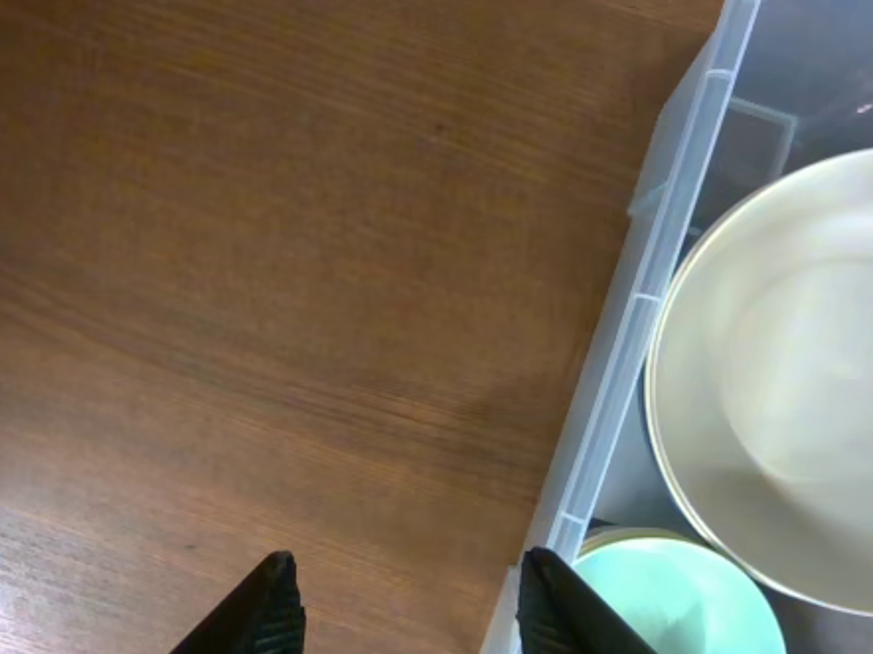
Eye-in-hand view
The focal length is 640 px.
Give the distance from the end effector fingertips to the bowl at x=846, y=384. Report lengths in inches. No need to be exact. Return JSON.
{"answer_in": 13}
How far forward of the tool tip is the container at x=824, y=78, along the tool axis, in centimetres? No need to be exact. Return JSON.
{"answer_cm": 27}
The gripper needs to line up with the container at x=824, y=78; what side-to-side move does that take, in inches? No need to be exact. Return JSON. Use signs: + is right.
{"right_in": 8}
